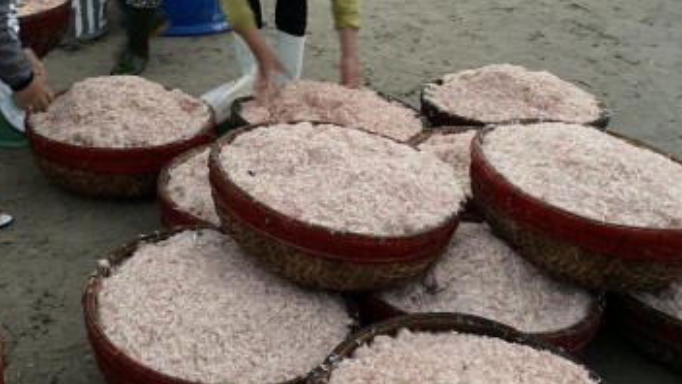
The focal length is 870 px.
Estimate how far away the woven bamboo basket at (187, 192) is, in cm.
277.1
